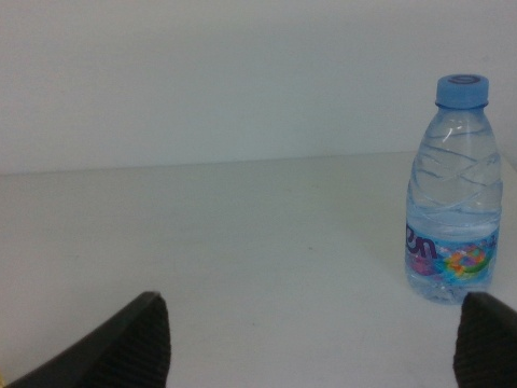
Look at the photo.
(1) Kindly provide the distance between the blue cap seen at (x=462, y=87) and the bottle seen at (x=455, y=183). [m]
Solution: About 0.065 m.
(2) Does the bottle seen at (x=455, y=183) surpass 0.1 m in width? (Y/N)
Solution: N.
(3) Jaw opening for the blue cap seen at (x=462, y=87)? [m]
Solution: About 0.031 m across.
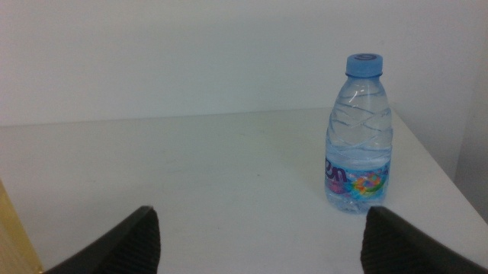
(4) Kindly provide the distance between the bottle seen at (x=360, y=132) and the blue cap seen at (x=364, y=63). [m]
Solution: About 0.066 m.
